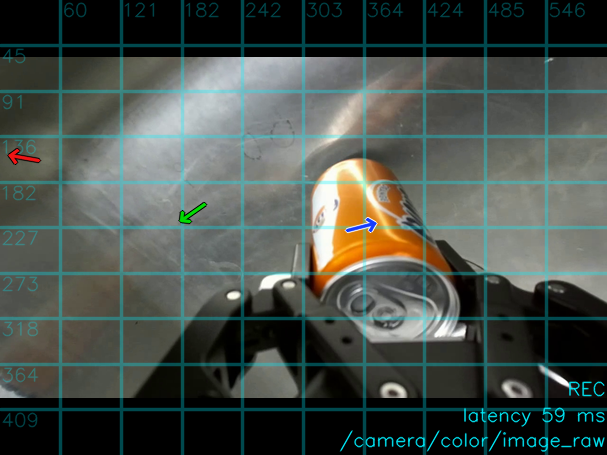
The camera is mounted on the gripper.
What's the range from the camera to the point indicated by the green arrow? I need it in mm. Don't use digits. two hundred sixty-one millimetres
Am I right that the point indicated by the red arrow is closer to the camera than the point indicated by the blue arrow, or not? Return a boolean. false
